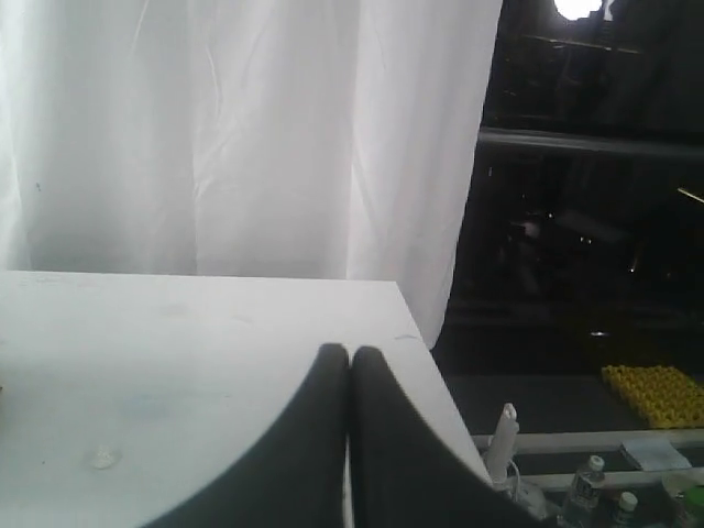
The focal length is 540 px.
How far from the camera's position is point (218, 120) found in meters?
0.788

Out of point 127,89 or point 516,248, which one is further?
point 516,248

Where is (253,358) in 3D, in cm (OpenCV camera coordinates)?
(-11.6, 14.0, 64.5)

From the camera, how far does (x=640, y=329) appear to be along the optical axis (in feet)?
7.271

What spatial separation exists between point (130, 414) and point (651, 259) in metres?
2.457

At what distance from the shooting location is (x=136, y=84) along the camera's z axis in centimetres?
75.0

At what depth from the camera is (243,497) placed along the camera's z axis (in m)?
0.063

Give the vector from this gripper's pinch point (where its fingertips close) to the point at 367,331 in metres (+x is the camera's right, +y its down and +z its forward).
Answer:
(0.023, 0.090, 0.602)

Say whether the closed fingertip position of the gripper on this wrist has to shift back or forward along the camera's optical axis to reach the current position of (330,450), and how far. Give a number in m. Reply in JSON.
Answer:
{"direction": "back", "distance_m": 0.044}

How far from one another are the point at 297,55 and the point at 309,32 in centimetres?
3.5

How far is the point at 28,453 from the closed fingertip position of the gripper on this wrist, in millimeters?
489

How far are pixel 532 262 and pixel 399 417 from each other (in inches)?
96.10

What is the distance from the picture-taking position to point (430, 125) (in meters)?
0.835

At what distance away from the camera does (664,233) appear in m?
2.398

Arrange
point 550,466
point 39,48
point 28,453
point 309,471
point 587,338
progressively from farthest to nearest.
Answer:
point 587,338 → point 550,466 → point 39,48 → point 28,453 → point 309,471

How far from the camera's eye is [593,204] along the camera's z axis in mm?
2320

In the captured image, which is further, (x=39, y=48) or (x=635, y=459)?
(x=635, y=459)

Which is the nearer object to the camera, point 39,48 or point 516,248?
point 39,48

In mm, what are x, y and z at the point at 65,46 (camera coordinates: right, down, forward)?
(-376, -255, 720)

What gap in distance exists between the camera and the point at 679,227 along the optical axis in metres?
2.389

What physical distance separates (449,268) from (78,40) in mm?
650

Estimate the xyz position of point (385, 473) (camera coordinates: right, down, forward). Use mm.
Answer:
(4, 30, 71)

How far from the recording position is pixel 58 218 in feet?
2.624

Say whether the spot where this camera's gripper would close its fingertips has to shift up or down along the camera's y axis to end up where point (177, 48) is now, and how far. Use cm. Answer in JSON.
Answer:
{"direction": "up", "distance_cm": 29.3}

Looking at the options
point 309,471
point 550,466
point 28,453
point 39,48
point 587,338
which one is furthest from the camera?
point 587,338

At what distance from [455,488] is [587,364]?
2.081 m

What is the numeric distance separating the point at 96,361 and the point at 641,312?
2.307 meters
